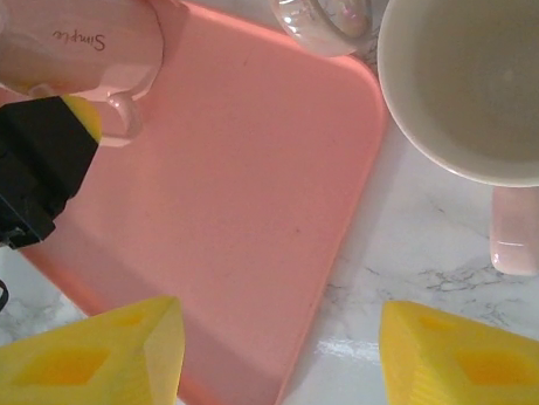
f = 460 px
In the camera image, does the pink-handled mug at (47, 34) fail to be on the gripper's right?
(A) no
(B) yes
B
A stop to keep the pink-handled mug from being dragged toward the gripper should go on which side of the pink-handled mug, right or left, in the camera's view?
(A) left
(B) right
B
